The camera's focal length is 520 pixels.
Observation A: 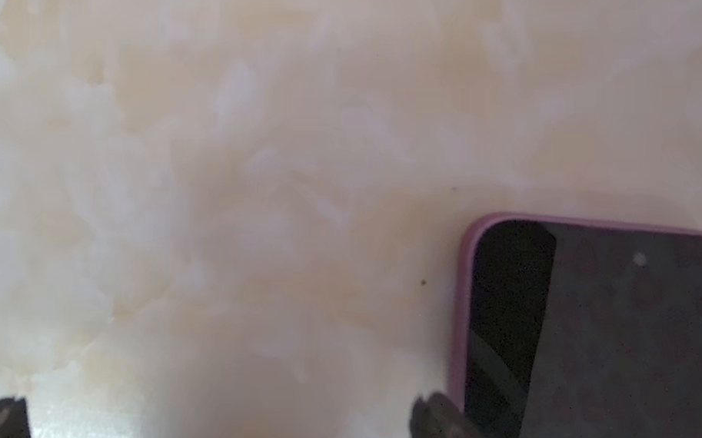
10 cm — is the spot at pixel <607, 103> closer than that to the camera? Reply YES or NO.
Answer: NO
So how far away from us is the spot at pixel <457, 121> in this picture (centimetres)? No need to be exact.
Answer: 16
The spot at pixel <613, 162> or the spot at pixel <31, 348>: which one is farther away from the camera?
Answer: spot at pixel <613, 162>
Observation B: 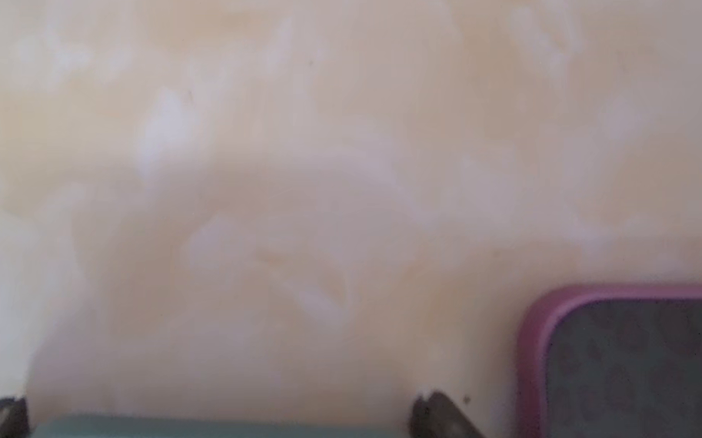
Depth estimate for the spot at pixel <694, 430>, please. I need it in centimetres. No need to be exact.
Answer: 11
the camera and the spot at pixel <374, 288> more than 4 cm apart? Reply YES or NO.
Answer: YES
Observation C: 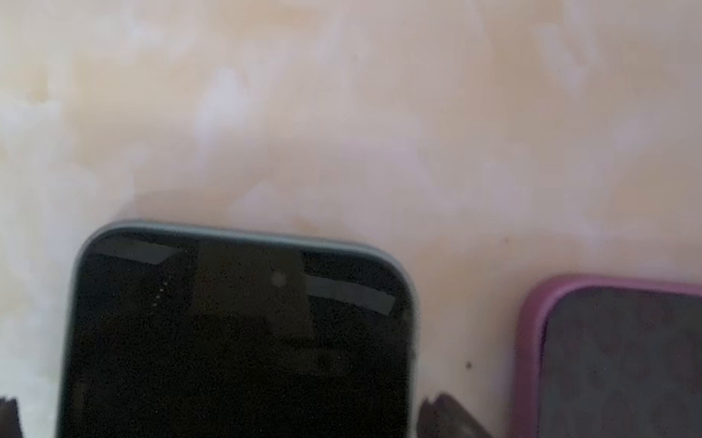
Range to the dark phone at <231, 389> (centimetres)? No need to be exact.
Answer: 11
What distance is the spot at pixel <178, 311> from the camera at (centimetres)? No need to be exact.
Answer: 10
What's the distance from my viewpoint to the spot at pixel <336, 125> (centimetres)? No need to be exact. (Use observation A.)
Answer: 15
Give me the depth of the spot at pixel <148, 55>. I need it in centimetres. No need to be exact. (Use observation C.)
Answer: 11
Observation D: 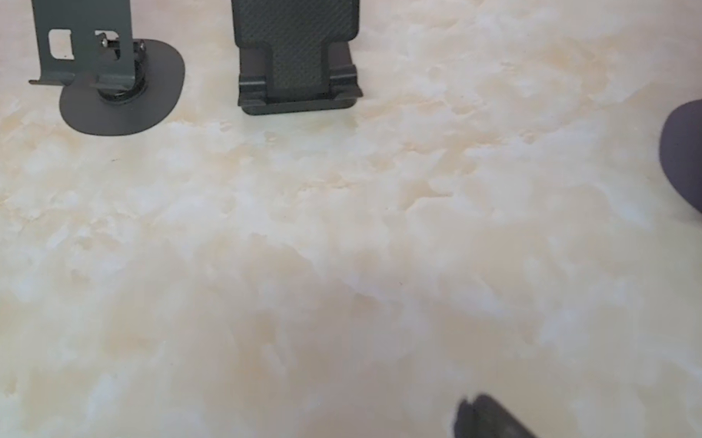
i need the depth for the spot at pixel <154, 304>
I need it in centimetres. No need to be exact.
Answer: 24
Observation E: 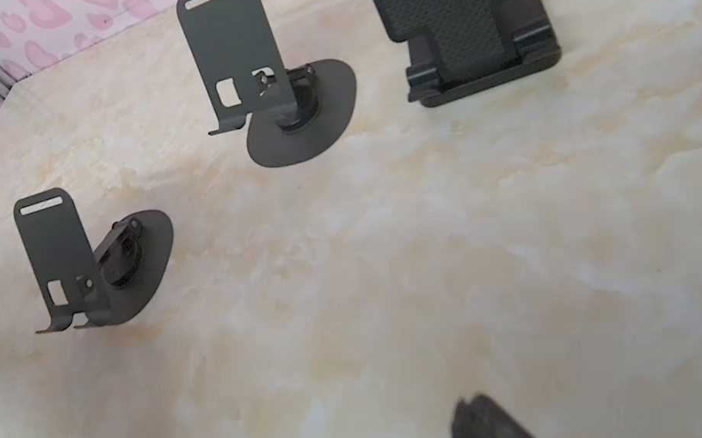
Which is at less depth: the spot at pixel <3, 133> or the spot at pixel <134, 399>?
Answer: spot at pixel <134, 399>
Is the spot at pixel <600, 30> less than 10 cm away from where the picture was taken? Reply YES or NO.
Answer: NO
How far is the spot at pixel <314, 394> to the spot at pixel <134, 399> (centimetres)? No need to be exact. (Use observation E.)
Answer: 11
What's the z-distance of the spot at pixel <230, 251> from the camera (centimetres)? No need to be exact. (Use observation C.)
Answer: 11
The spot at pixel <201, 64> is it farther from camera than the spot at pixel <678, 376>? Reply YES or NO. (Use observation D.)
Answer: YES
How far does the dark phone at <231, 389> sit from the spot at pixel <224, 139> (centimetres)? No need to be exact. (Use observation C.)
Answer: 5
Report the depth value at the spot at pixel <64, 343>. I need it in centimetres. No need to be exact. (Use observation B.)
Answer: 9
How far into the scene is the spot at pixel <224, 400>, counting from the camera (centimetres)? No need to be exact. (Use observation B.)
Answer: 10
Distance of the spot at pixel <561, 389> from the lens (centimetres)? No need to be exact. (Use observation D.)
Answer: 25
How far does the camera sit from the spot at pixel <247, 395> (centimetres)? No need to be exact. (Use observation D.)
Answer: 23
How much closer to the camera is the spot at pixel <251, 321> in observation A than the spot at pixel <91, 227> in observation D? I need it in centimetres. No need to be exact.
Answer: 10
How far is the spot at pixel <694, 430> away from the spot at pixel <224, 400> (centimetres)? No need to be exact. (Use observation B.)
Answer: 8
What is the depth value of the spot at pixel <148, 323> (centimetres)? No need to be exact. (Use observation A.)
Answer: 15
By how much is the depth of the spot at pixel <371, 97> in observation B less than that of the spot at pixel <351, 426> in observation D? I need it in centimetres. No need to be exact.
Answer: 12
